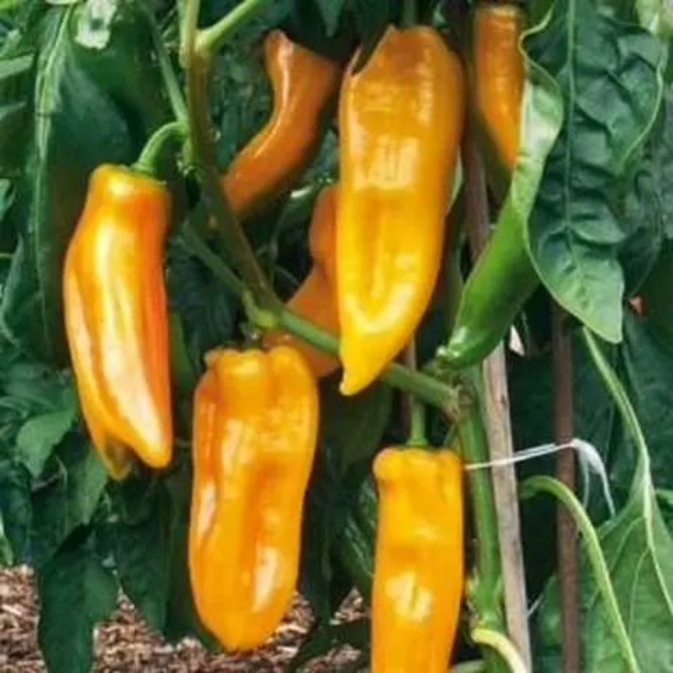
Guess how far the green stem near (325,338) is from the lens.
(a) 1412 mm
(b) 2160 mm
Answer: (a) 1412 mm
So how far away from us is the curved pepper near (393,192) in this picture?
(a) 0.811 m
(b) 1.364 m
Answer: (b) 1.364 m
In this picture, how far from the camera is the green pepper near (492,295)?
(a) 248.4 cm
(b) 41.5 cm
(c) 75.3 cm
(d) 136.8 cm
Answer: (d) 136.8 cm
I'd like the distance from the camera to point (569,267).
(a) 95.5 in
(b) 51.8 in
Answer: (b) 51.8 in
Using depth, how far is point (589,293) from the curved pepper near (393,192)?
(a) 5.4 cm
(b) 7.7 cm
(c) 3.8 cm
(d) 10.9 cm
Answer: (d) 10.9 cm
